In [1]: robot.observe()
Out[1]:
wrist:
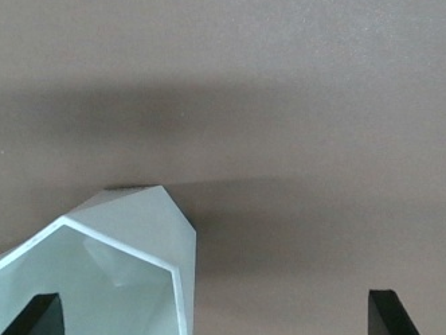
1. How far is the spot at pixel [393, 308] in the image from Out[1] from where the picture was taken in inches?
Roughly 5.4 in
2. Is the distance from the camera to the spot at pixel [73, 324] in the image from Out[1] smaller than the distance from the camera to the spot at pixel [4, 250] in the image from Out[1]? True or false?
True
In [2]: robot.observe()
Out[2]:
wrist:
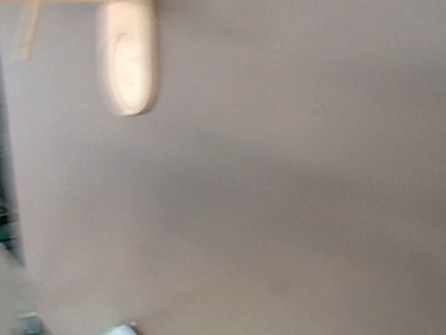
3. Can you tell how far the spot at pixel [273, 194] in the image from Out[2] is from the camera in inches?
Roughly 26.6 in
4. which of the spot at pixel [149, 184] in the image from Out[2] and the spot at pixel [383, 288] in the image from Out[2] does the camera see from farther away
The spot at pixel [149, 184] in the image from Out[2]
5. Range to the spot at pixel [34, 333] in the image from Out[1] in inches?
Roughly 5.4 in
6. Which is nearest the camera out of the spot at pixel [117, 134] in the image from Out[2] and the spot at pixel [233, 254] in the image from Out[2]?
The spot at pixel [233, 254] in the image from Out[2]
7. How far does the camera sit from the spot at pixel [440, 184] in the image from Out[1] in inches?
Roughly 10.9 in
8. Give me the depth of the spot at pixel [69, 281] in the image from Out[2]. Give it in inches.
Roughly 50.4 in
